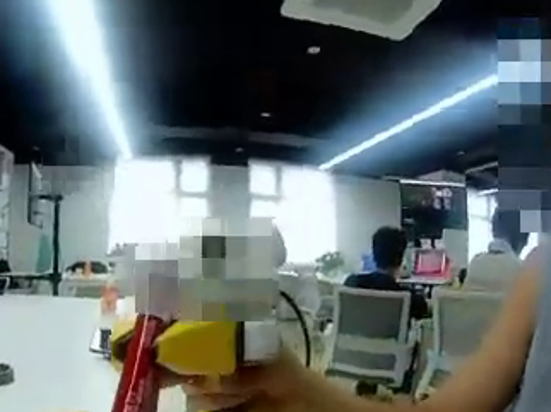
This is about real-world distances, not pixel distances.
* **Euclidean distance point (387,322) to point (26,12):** 3.12 m
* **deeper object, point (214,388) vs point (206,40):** point (206,40)
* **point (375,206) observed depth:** 6.03 m
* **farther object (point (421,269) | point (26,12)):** point (421,269)
